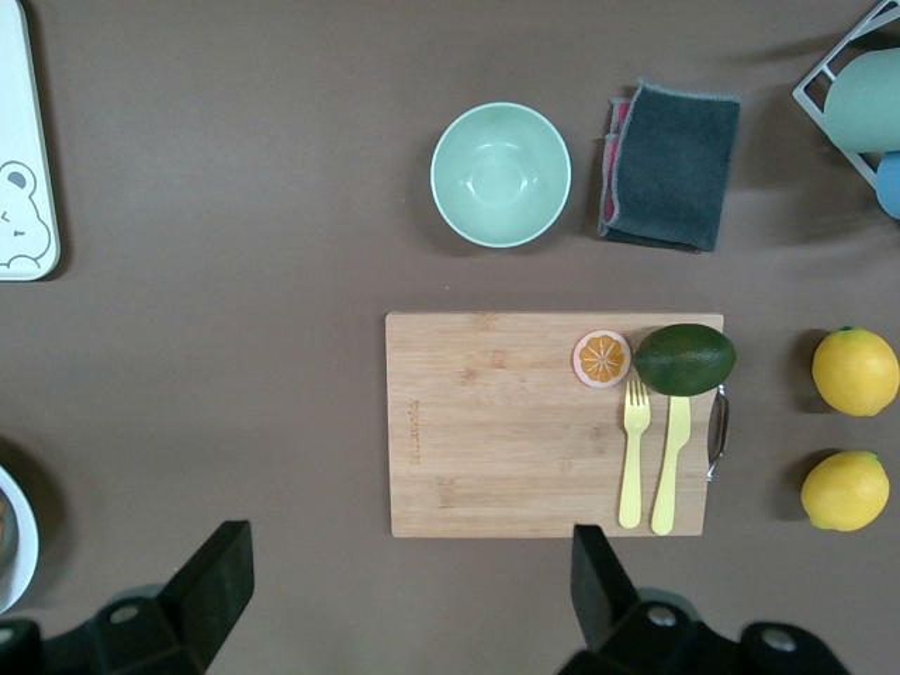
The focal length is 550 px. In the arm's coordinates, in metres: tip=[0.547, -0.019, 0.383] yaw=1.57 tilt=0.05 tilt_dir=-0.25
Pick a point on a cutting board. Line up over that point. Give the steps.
Cutting board: at (504, 449)
Spot straight below the gripper: (443, 337)
Error right in the picture ≈ 0.060 m
Error up in the picture ≈ -0.115 m
Picture right, in the arm's axes = (cos(yaw), sin(yaw)) = (cos(1.57), sin(1.57)) = (0.001, 1.000)
Picture up, in the arm's axes = (-sin(yaw), cos(yaw)) = (-1.000, 0.001)
Move = error right × picture right + error up × picture up = 0.060 × (0.001, 1.000) + (-0.115) × (-1.000, 0.001) = (0.115, 0.060) m
Goal = tip + move = (0.547, -0.019) + (0.115, 0.060) = (0.662, 0.041) m
Distance to move = √(0.115² + 0.060²) = 0.130 m
Lined up already (within 0.02 m)? 0.130 ≥ 0.02, so no
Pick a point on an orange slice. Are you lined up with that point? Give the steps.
Orange slice: at (601, 355)
Spot straight below the gripper: (443, 337)
Error right in the picture ≈ 0.153 m
Error up in the picture ≈ -0.017 m
Picture right, in the arm's axes = (cos(yaw), sin(yaw)) = (cos(1.57), sin(1.57)) = (0.001, 1.000)
Picture up, in the arm's axes = (-sin(yaw), cos(yaw)) = (-1.000, 0.001)
Move = error right × picture right + error up × picture up = 0.153 × (0.001, 1.000) + (-0.017) × (-1.000, 0.001) = (0.017, 0.153) m
Goal = tip + move = (0.547, -0.019) + (0.017, 0.153) = (0.564, 0.134) m
Distance to move = √(0.017² + 0.153²) = 0.154 m
Lined up (within 0.02 m)? 0.154 ≥ 0.02, so no
